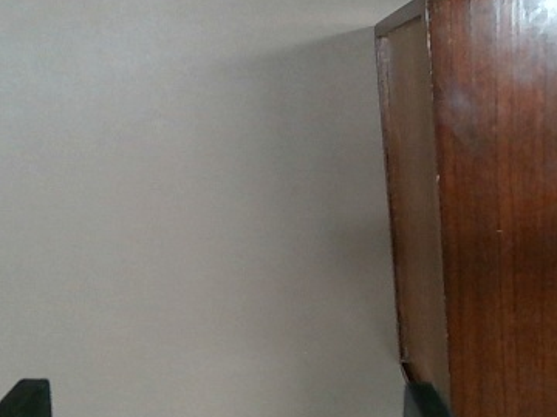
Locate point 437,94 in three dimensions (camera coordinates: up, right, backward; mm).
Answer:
(70, 97, -368)

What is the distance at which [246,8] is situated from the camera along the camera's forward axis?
562 millimetres

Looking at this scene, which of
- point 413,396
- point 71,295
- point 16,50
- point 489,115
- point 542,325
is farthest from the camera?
point 71,295

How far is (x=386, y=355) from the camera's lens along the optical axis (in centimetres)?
63.0

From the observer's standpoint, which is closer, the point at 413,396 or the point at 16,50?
the point at 413,396

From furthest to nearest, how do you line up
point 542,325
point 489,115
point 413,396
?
point 542,325 > point 489,115 > point 413,396

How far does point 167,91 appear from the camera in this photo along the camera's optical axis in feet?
1.899

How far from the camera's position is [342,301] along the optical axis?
2.031 feet

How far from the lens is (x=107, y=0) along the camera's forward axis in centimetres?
56.2

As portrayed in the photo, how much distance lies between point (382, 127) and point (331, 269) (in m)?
0.152

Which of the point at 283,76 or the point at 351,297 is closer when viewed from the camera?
the point at 283,76

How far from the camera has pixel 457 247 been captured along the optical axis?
38.8 centimetres

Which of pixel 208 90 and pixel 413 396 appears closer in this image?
pixel 413 396

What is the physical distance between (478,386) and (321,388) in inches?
10.17

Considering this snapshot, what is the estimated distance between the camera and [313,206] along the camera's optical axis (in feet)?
1.967

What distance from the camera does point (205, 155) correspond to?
0.591 m

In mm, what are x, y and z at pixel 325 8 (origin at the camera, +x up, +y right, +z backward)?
(189, 44, -561)

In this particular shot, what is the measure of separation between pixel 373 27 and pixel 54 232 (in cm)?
37.7

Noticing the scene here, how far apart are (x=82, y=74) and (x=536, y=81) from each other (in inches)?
16.17

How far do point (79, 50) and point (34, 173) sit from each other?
0.435ft

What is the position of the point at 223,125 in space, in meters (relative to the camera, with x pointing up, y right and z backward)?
(0.081, -0.054, -0.585)

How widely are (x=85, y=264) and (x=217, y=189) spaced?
159 millimetres

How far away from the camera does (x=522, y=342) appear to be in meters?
0.400
